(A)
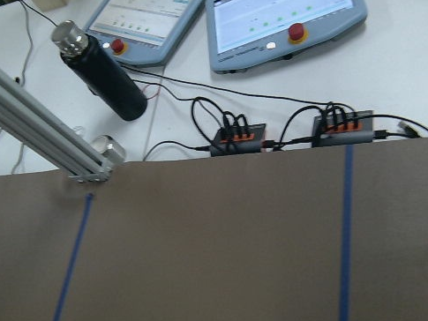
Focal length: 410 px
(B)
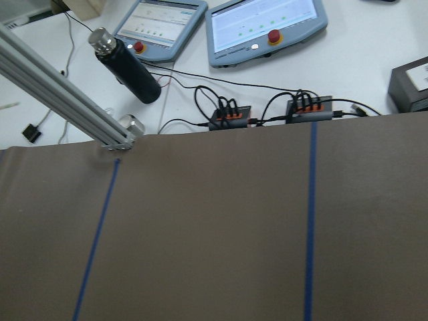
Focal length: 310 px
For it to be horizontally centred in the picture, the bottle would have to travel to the right.
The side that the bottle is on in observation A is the left.
